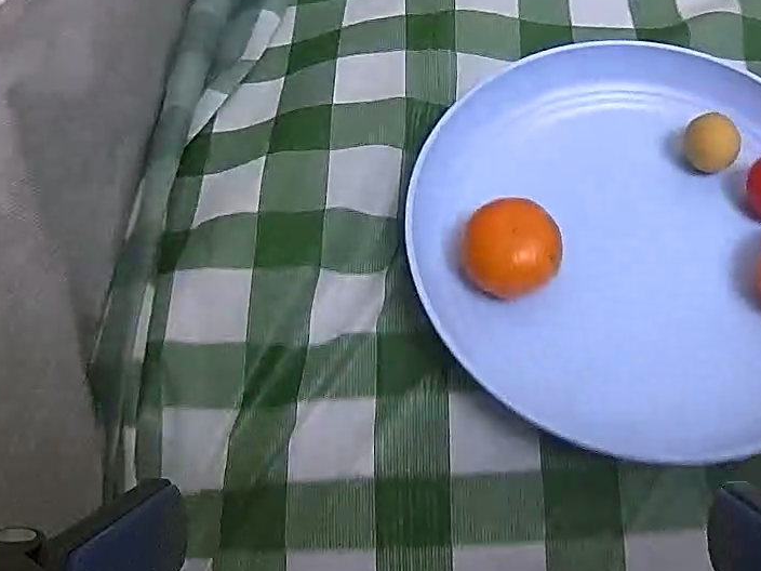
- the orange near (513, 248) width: 3.7 cm
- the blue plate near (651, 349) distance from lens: 30.3 cm
